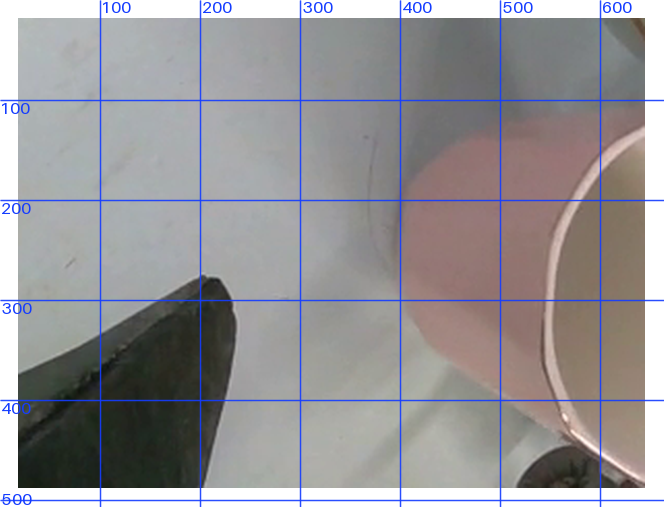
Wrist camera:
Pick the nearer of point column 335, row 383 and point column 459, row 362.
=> point column 459, row 362
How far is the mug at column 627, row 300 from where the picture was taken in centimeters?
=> 22.8
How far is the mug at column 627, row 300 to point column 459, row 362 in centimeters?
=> 4.8
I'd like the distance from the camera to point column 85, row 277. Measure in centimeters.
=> 25.4
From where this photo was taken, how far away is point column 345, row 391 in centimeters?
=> 28.0
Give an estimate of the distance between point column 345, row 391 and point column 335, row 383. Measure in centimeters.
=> 0.4
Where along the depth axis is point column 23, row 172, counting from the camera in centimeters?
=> 24.6
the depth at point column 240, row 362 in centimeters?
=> 26.9
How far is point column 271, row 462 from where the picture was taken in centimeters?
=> 27.6
